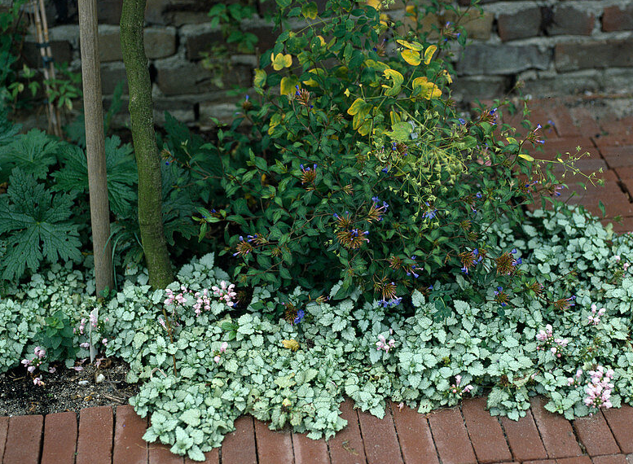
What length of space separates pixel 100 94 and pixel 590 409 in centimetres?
198

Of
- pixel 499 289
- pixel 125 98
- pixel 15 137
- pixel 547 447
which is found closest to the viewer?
pixel 547 447

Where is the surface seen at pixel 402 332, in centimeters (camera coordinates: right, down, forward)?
(31, 36, 264)

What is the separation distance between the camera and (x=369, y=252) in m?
2.58

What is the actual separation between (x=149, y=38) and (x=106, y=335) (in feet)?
5.54

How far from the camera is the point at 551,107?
4.01 m

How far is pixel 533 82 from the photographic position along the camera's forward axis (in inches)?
159

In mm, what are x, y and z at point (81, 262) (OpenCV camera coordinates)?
(-932, 120, 2979)

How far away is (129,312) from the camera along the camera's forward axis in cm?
272

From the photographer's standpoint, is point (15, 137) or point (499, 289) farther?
point (15, 137)

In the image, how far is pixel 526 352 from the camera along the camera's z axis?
254 cm

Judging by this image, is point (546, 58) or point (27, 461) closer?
point (27, 461)

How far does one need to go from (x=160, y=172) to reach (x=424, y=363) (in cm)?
115

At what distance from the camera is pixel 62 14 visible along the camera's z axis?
3.61 metres

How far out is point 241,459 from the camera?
7.58ft

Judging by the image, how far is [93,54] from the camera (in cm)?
249

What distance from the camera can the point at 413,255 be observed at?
101 inches

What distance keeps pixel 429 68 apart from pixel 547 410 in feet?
4.21

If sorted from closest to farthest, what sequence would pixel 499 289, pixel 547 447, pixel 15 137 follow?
1. pixel 547 447
2. pixel 499 289
3. pixel 15 137

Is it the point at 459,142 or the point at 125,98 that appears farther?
the point at 125,98

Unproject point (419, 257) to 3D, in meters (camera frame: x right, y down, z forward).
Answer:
(0.38, 0.10, 2.71)

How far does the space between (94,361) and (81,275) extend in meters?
0.41

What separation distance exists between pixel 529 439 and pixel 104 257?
164cm
